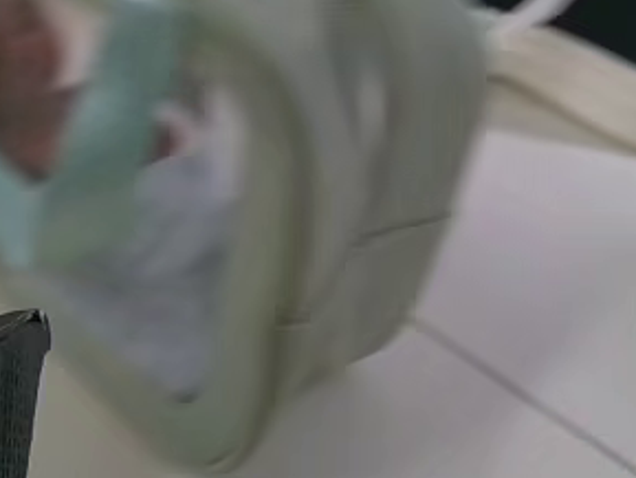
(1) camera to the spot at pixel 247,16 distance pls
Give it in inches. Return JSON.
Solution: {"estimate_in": 7.4}
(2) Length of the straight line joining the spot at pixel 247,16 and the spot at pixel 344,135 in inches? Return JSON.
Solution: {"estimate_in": 1.4}
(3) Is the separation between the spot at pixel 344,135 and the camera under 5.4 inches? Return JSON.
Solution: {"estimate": false}
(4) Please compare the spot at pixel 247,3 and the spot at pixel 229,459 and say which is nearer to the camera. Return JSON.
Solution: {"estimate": "spot at pixel 247,3"}
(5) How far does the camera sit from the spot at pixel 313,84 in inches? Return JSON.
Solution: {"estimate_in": 7.6}
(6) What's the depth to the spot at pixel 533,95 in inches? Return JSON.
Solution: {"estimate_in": 19.3}
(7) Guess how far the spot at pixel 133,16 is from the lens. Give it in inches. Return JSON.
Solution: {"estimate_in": 7.7}
